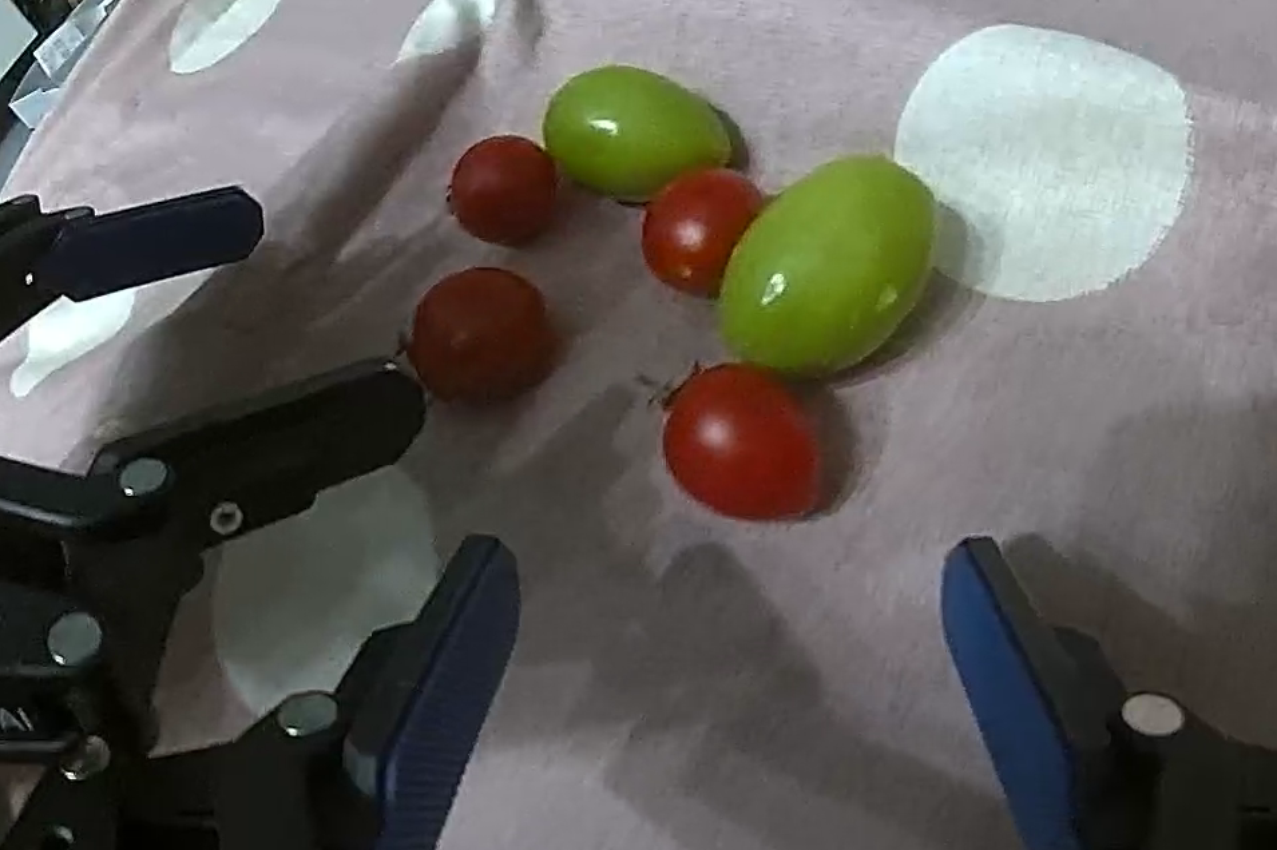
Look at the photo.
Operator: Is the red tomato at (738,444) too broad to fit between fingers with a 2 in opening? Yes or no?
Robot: No.
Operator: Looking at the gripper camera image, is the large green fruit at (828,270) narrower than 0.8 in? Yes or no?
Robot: No.
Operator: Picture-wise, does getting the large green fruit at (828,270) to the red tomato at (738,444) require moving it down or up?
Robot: Down.
